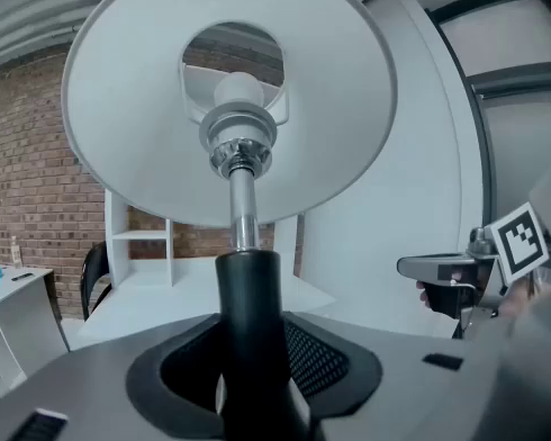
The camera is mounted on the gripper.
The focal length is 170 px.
- deeper object, point column 238, row 287 vs point column 404, row 209: point column 404, row 209
- depth reading for point column 244, row 212: 10.2 centimetres
- point column 237, row 296 z distance from camera: 8.5 centimetres
- point column 115, row 335 depth (from camera): 30.6 centimetres
- point column 287, row 235 depth: 108.7 centimetres
- camera depth of point column 334, row 282: 120.0 centimetres
